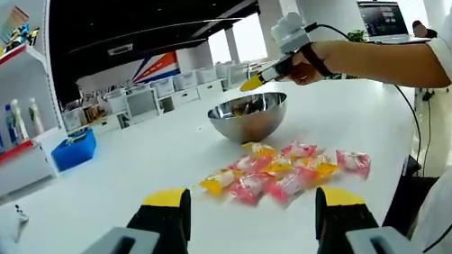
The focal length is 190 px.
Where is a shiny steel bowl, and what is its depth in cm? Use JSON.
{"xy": [249, 118], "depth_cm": 37.4}
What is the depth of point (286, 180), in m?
0.248
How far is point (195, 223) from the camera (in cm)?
21.7
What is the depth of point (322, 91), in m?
0.778
